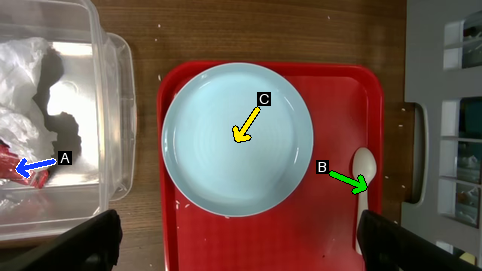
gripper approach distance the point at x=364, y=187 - 21 cm
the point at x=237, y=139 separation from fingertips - 22 cm
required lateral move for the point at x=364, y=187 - right
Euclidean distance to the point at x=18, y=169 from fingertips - 28 cm
